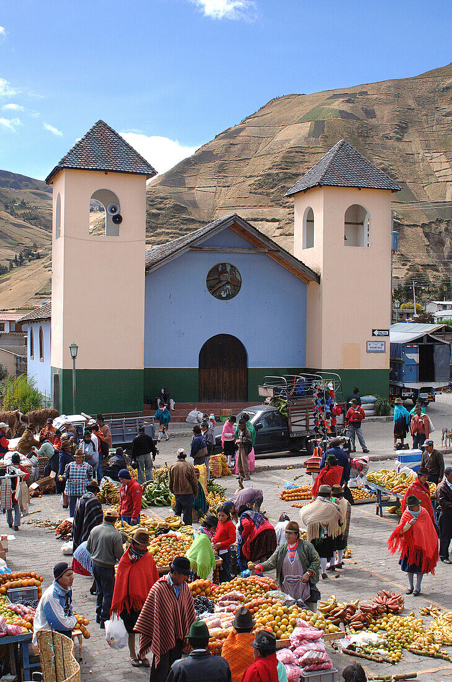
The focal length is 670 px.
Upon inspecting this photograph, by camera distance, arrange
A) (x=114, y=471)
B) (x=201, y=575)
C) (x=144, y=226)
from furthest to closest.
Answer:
(x=144, y=226), (x=114, y=471), (x=201, y=575)

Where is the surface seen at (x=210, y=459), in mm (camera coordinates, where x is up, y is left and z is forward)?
(-3063, 402, 17328)

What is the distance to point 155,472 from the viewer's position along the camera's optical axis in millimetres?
16109

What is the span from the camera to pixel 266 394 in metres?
22.2

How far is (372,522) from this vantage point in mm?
12727

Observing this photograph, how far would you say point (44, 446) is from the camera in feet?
49.4

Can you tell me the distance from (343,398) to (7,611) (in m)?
20.9

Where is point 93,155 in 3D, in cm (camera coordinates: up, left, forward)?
(661, 474, 2386)

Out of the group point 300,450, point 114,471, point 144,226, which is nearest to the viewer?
point 114,471

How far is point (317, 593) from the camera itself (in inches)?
310

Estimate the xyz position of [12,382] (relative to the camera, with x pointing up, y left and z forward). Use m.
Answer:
(-1.65, 8.40, 26.33)

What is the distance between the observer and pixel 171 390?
2609 centimetres

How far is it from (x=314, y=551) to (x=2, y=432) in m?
9.37

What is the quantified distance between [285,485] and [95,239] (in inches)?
472

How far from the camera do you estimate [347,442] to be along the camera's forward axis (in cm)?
1675

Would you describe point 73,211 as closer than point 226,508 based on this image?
No

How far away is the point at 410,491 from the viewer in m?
9.77

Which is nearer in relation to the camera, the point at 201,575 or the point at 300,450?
the point at 201,575

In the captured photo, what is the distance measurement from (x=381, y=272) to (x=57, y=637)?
23.0 metres

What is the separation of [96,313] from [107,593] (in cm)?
1643

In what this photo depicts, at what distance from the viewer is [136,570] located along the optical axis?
718 centimetres

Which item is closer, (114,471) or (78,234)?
(114,471)

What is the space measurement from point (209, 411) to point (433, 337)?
1036 cm
